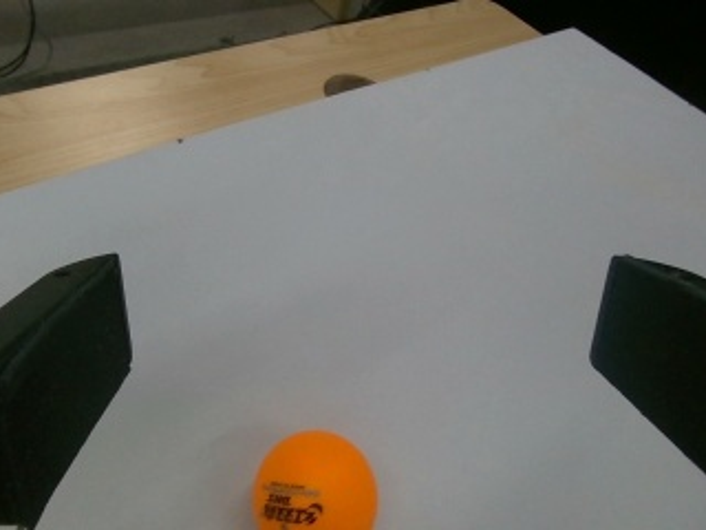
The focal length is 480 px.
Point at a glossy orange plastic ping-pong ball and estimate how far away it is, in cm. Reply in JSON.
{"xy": [314, 486], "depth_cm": 14.0}
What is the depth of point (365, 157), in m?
0.287
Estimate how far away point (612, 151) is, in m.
0.334
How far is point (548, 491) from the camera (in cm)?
18.9
